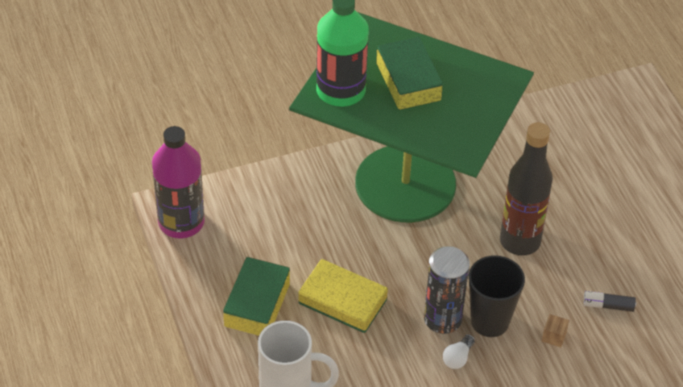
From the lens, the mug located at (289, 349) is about 2.15 metres away.
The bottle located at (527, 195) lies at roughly 2.23 metres from the camera.
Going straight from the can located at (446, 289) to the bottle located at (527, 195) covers 0.18 metres.
